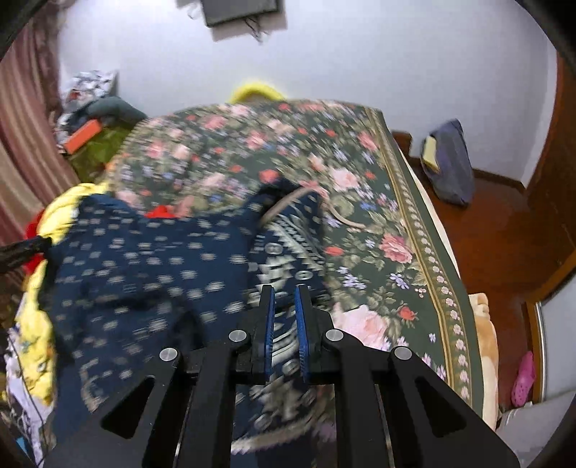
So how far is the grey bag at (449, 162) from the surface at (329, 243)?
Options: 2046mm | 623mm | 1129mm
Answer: 1129mm
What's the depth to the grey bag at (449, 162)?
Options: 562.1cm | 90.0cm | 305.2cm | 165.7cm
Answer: 90.0cm
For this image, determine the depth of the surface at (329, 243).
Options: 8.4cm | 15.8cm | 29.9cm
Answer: 29.9cm
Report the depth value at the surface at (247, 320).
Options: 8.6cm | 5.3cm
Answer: 8.6cm
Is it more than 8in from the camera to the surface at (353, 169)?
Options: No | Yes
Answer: Yes
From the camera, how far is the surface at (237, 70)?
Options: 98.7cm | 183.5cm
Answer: 98.7cm
